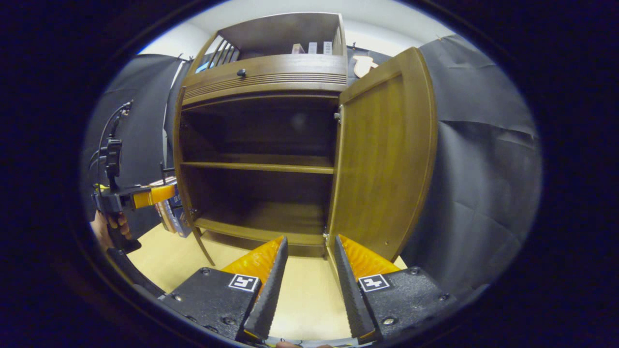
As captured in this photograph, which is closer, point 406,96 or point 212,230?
point 406,96

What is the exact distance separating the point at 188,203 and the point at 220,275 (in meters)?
0.589

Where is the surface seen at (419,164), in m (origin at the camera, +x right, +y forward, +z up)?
(0.099, 0.115, 0.014)

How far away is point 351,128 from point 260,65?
32.3cm

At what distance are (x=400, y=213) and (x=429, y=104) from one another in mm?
125

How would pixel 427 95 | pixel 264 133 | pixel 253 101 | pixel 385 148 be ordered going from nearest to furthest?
1. pixel 427 95
2. pixel 385 148
3. pixel 253 101
4. pixel 264 133

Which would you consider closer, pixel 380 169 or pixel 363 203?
pixel 380 169

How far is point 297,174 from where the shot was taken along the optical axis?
2.414 ft

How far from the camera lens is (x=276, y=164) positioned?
1.384ft

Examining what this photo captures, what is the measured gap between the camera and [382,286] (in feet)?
0.182

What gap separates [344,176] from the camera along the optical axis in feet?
1.136

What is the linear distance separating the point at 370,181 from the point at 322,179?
1.720ft

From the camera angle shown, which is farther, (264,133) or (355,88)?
(264,133)

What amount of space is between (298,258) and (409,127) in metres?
0.606

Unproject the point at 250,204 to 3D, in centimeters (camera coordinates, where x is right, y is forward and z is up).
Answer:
(-30.4, 73.0, -15.2)

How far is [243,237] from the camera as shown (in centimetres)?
49.2

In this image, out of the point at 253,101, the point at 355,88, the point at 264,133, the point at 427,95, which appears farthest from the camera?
the point at 264,133

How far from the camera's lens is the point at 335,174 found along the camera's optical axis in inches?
15.60

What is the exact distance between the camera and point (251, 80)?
0.310 m

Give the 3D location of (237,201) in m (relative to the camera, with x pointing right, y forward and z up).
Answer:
(-0.378, 0.733, -0.142)

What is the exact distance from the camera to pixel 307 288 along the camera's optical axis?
389mm

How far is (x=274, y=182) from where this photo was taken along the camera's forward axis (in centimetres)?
75.5

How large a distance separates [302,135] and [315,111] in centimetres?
12.9
